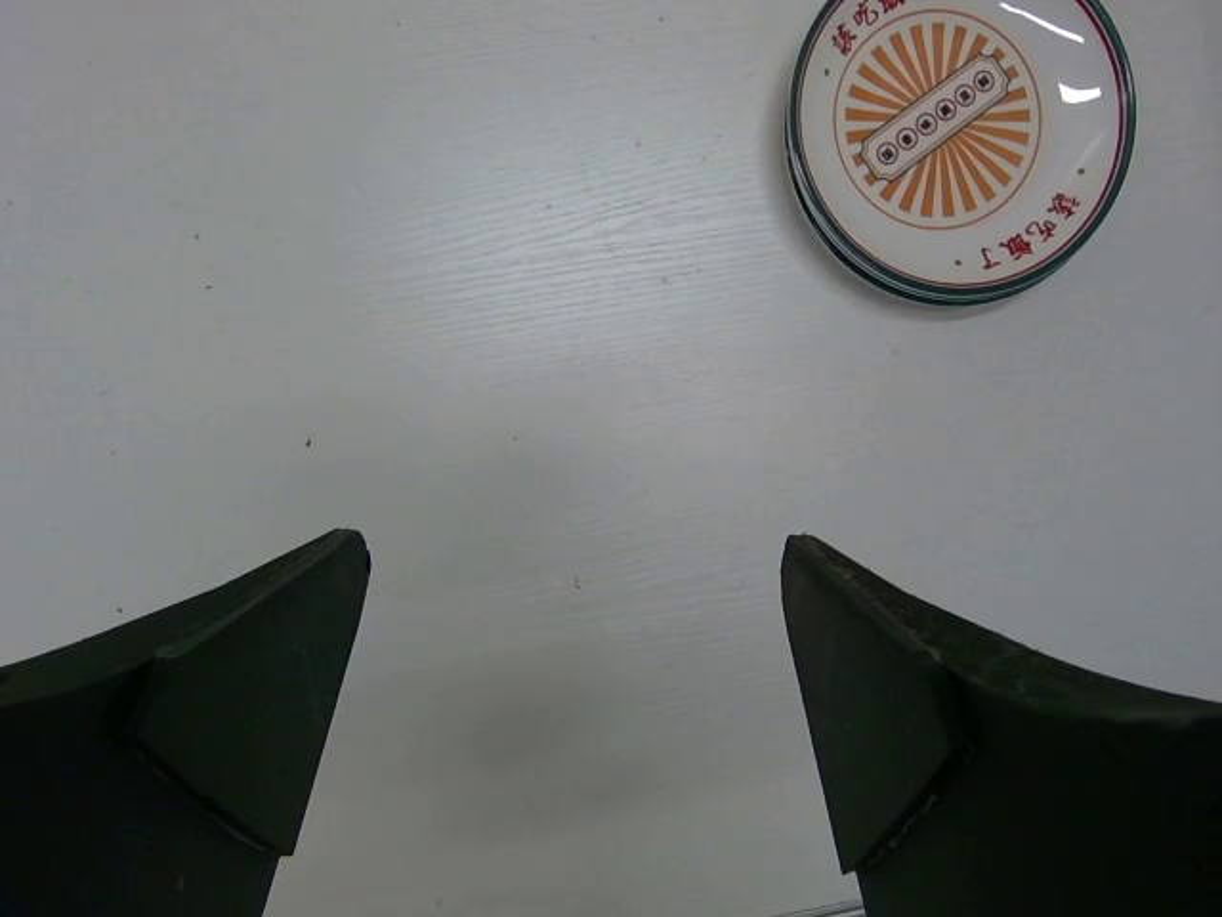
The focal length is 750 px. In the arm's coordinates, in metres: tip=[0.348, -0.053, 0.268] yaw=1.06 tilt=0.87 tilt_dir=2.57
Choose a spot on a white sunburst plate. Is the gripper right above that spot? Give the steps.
White sunburst plate: at (961, 132)
Where the gripper would land: (557, 490)
Offset right in the picture ≈ 0.211 m
Offset up in the picture ≈ 0.187 m
Picture right, in the arm's axes = (cos(yaw), sin(yaw)) = (cos(1.06), sin(1.06)) = (0.489, 0.872)
Picture up, in the arm's axes = (-sin(yaw), cos(yaw)) = (-0.872, 0.489)
Move = offset right × picture right + offset up × picture up = 0.211 × (0.489, 0.872) + 0.187 × (-0.872, 0.489) = (-0.060, 0.275) m
Target = tip + move = (0.348, -0.053) + (-0.060, 0.275) = (0.288, 0.222) m
Length of the move = √((-0.060)² + 0.275²) = 0.281 m
Lined up (within 0.02 m)? 0.281 ≥ 0.02, so no
